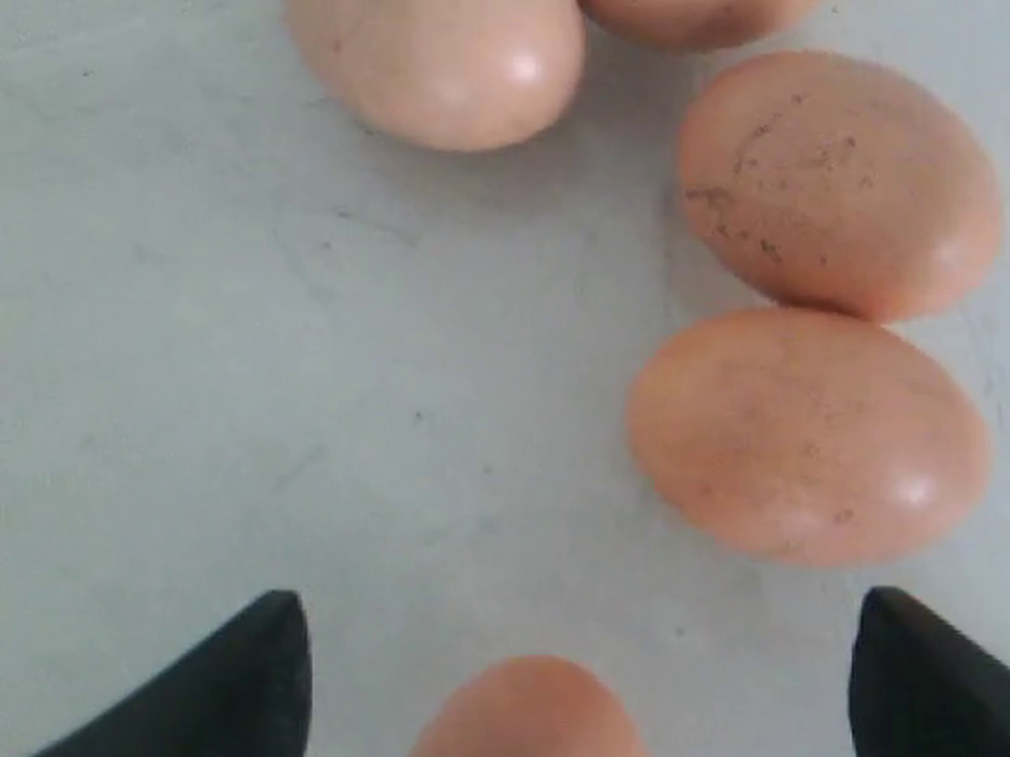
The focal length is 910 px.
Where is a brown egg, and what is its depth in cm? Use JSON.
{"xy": [841, 190], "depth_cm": 14.3}
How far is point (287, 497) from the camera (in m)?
0.179
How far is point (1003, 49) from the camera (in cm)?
19.6
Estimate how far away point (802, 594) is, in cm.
17.7
